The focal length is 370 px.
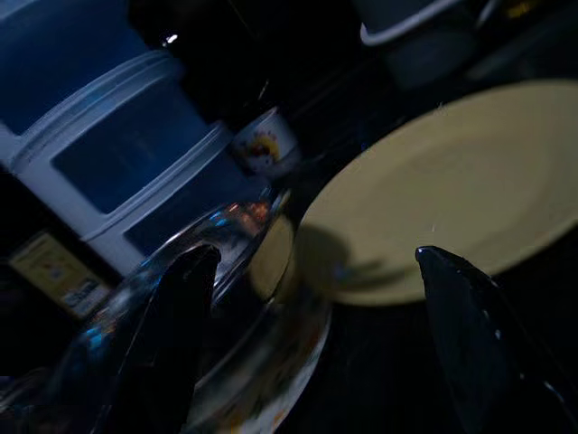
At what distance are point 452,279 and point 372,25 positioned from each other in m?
0.456

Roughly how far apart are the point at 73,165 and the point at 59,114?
51mm

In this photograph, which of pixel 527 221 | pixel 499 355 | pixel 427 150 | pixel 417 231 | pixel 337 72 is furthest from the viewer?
pixel 337 72

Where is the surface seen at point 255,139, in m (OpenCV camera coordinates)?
(-0.051, -0.105, 0.522)

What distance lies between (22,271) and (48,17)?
37.2 cm

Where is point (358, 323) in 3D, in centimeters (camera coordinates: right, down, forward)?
(4.0, 6.5, 21.8)

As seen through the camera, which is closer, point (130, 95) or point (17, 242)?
point (130, 95)

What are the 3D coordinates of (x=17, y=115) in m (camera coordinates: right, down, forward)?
(-0.280, -0.100, 0.376)

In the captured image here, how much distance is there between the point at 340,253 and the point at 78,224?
0.313 m

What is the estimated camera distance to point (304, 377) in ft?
0.665

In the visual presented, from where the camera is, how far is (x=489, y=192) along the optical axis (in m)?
0.225

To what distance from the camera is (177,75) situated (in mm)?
425

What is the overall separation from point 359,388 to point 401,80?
1.401 ft

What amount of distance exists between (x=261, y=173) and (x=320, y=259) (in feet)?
0.984

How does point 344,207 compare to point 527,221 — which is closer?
point 527,221

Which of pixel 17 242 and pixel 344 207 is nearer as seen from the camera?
pixel 344 207

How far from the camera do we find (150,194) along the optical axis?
1.290 ft

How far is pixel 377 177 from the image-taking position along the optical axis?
1.095 ft

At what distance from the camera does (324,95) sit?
1.925 ft

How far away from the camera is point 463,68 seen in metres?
0.459

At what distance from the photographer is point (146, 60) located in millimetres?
381

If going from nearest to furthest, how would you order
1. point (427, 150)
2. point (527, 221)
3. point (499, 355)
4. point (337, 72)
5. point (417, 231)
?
point (499, 355) < point (527, 221) < point (417, 231) < point (427, 150) < point (337, 72)

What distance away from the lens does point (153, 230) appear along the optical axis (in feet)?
1.332
